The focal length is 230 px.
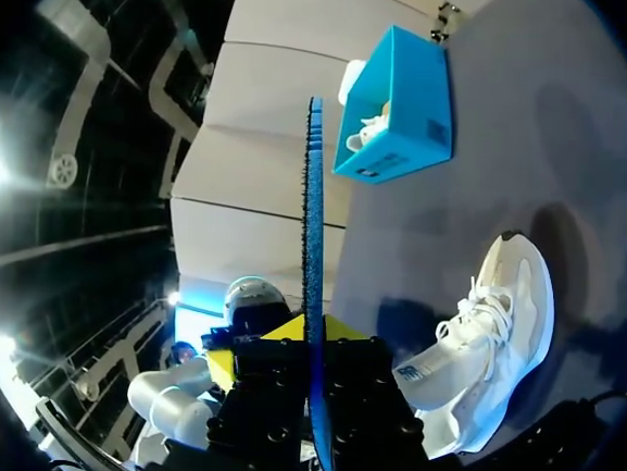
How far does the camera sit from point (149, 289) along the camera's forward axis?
5.019 m

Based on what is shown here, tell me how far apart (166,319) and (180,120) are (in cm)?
595.3

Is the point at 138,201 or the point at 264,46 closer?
the point at 264,46

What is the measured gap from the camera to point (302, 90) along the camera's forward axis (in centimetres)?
162.1

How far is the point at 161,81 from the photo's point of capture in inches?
138.22

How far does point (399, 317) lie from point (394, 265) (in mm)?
121

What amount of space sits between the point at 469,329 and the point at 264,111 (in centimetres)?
197.2

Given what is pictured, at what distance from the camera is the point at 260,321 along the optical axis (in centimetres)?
22.7

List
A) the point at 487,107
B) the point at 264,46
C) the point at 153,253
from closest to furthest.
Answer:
the point at 487,107 < the point at 264,46 < the point at 153,253

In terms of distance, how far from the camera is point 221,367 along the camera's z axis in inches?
5.42

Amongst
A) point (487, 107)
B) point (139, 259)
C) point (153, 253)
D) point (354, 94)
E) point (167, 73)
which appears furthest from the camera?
point (153, 253)

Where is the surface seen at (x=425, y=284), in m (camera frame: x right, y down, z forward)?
(0.207, 0.091, 0.381)

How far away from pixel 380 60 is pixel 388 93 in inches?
6.28

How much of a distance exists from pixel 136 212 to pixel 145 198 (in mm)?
423

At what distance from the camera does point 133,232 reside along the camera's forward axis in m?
4.223

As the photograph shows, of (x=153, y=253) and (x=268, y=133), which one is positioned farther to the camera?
(x=153, y=253)

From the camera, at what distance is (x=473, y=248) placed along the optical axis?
0.919 ft

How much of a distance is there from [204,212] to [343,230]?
1.053 meters

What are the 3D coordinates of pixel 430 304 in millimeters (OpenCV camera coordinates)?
(206, 122, 353)

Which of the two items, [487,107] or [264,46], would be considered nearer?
[487,107]

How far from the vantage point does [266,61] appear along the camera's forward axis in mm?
1471

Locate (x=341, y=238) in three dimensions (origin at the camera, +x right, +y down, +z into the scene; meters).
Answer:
(0.214, 0.025, 1.730)

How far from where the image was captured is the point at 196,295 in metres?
1.871
